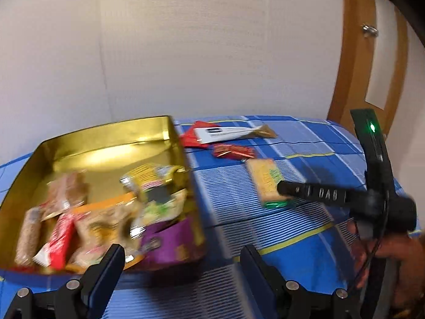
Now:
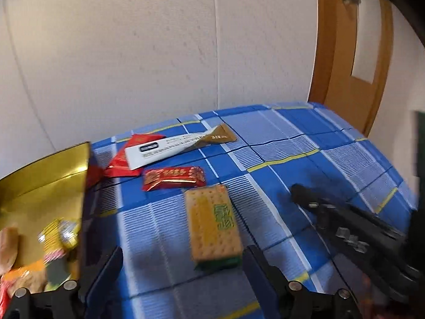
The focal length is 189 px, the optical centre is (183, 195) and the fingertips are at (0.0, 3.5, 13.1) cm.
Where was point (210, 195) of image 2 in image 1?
[265, 163]
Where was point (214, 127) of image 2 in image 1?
[259, 126]
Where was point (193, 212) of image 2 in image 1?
[256, 172]
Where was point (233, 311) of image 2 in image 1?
[293, 237]
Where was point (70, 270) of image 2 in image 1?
[172, 196]
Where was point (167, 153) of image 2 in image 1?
[228, 136]
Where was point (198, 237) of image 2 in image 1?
[262, 187]
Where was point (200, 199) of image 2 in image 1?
[259, 165]
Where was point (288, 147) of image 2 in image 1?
[313, 148]
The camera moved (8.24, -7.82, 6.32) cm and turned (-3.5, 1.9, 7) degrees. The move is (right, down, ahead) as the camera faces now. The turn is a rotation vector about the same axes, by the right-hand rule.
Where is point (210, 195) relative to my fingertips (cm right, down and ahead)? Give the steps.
Same point in image 1: (265, 163)
Lens distortion: too large to triangulate
Depth ~ 19.9 cm
Right of the camera = (x - centre x) * depth / focal length = (210 - 183) * 19.9 / 189 = 2.8 cm
Down from the camera = (y - centre y) * depth / focal length = (195 - 195) * 19.9 / 189 = 0.0 cm
From the fingertips = (right, down, depth) - fingertips = (2.8, 0.0, 19.9) - (0.0, 3.5, 13.1) = (2.8, -3.5, 6.8) cm
Between the fingers? no
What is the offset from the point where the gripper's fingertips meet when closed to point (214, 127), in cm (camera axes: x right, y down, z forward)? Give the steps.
Same point in image 1: (259, 126)
Lens distortion: too large to triangulate
Depth ~ 30.1 cm
Right of the camera ~ 5.2 cm
Down from the camera ~ -11.3 cm
From the fingertips = (right, down, depth) - fingertips = (5.2, -11.3, 30.1) - (0.0, 3.5, 13.1) = (5.2, -14.8, 17.0) cm
Between the fingers? no
